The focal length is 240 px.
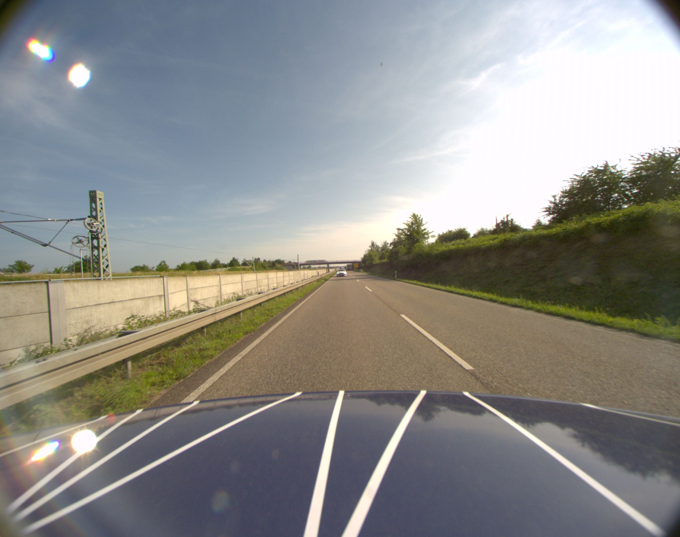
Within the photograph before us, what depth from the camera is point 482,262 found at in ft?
61.2

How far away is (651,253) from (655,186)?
23522 millimetres

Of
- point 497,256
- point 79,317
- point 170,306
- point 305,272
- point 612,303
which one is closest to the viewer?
point 612,303

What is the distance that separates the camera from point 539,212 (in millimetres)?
31689

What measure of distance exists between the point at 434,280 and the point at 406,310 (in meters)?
15.4

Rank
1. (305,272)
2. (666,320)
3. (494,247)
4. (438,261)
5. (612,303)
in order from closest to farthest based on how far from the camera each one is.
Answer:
1. (666,320)
2. (612,303)
3. (494,247)
4. (438,261)
5. (305,272)

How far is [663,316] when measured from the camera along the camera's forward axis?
6.27 metres

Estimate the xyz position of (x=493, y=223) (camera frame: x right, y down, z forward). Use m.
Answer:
(36.34, -10.64, 57.10)

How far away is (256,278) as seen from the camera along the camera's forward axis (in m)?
32.9

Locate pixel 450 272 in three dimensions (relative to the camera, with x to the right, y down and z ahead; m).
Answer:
(9.98, 0.38, 21.80)

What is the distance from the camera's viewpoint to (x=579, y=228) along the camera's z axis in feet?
39.7

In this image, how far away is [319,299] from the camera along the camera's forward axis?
43.1 ft

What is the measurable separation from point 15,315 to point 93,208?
6169 mm

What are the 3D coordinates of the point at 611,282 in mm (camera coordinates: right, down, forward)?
(9628, 520, 8476)

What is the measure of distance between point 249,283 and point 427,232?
88.5 feet

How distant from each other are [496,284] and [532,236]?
4299 mm

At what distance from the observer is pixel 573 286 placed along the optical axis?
31.2ft

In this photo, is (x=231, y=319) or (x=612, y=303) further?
(x=612, y=303)

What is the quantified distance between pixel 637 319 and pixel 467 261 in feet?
49.2

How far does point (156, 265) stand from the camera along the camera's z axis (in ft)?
219

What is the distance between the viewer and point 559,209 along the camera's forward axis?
3014 cm

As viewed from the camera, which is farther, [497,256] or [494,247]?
[494,247]

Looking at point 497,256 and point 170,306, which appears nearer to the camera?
point 170,306
